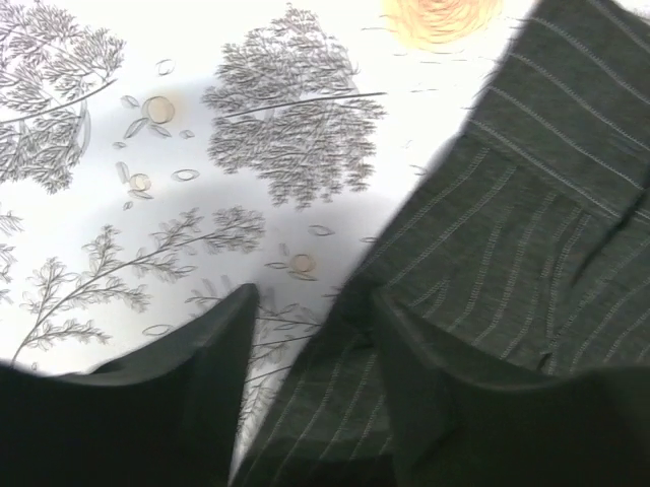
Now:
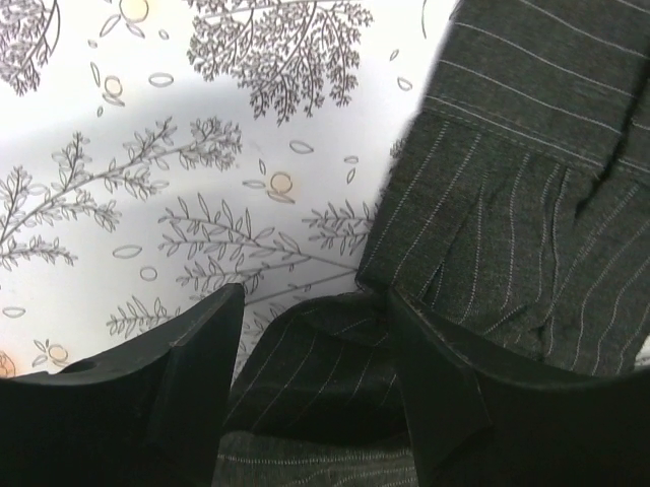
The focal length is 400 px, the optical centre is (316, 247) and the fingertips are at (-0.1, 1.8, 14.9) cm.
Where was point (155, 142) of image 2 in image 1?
[181, 231]
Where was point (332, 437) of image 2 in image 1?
out of view
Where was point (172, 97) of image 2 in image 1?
[196, 190]
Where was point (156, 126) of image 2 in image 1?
[182, 216]
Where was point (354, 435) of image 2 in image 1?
out of view
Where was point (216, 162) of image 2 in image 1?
[242, 247]
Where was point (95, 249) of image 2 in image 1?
[127, 328]
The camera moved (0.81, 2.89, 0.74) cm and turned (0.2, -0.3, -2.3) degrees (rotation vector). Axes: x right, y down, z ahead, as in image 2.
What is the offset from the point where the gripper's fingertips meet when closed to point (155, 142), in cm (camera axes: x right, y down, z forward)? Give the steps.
Same point in image 1: (181, 231)
Lens distortion: small
Without the rotation = (181, 231) rotated by (-0.2, 0.3, 2.3) degrees = (184, 227)
Shift in y = 227 - 142 = 85 px
Pixels from centre = 227 - 247 = -20 px
Depth = (focal length * move down - pixels from centre * move ahead) / shift = (400 * 2.89 - (-20) * 0.74) / 85 = (1156 - (-14.8)) / 85 = 1170.8 / 85 = 13.8 cm
Right of the camera = (x - centre x) * depth / focal length = (155 - 316) * 13.8 / 400 = -5.6 cm
Down from the camera = (y - centre y) * depth / focal length = (142 - 247) * 13.8 / 400 = -3.6 cm
From the fingertips = (right, down, depth) - fingertips = (-5.6, -3.6, 13.8) - (-0.1, 1.8, 14.9) = (-5.5, -5.4, -1.1) cm
Between the fingers? no
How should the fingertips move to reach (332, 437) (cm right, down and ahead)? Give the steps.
Same point in image 1: out of view, so can't triangulate
Estimated depth ~ 16.0 cm
Right of the camera = (x - centre x) * depth / focal length = (332 - 316) * 16.0 / 400 = 0.6 cm
Down from the camera = (y - centre y) * depth / focal length = (437 - 247) * 16.0 / 400 = 7.6 cm
From the fingertips = (right, down, depth) - fingertips = (0.6, 7.6, 16.0) - (-0.1, 1.8, 14.9) = (0.7, 5.8, 1.1) cm
Between the fingers? no
